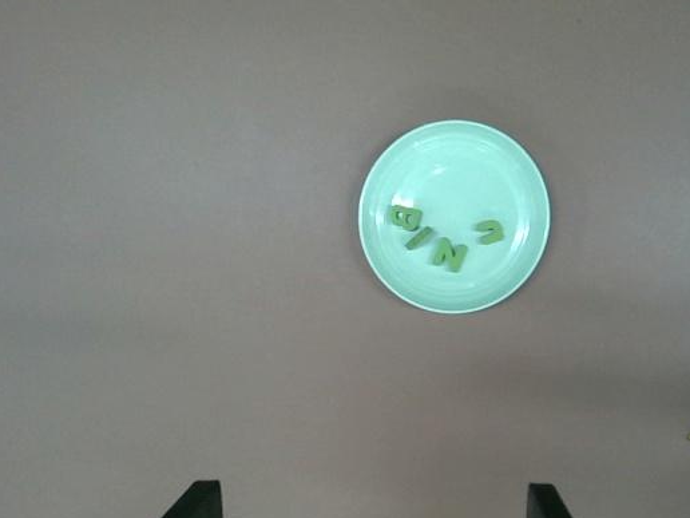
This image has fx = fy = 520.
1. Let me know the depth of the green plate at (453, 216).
22.1 inches.
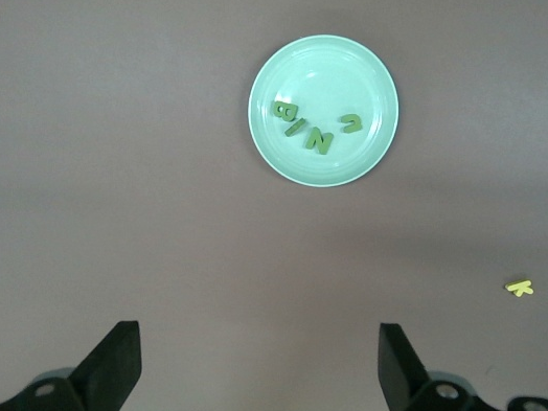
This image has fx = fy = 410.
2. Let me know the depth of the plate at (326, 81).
21.7 inches.
